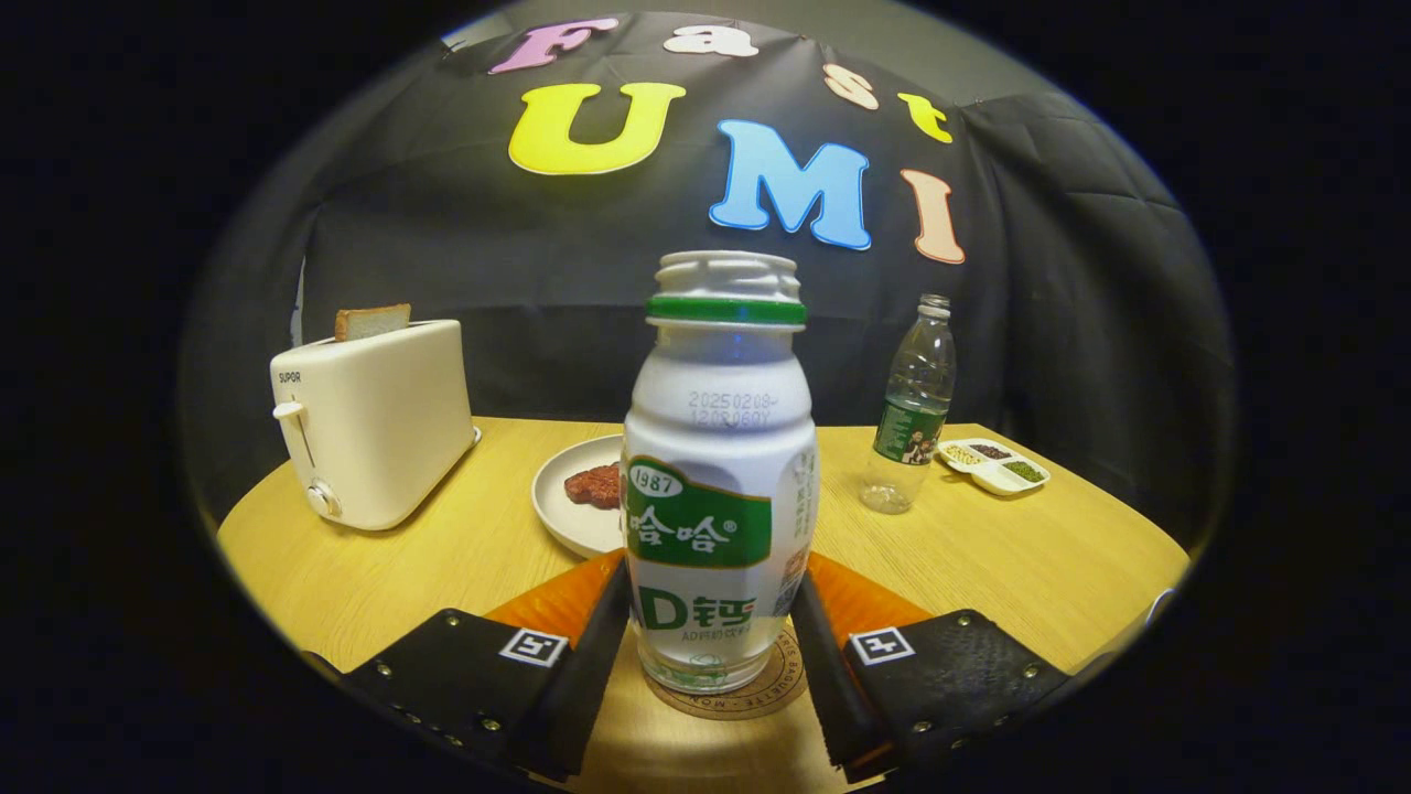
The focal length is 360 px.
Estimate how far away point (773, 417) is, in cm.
7.9
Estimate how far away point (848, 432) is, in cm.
49.6
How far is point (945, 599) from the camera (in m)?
0.184
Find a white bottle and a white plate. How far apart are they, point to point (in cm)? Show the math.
White bottle: pixel (719, 474), depth ≈ 7.6 cm
White plate: pixel (562, 496), depth ≈ 28.2 cm
Offset across the image ≈ 14.8 cm
Depth offset = 28.2 - 7.6 = 20.6 cm
Straight-line distance = √(offset across the image² + depth offset²) = √(14.8² + 20.6²) = 25.4 cm
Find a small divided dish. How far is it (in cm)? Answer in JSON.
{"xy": [995, 463], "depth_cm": 37.4}
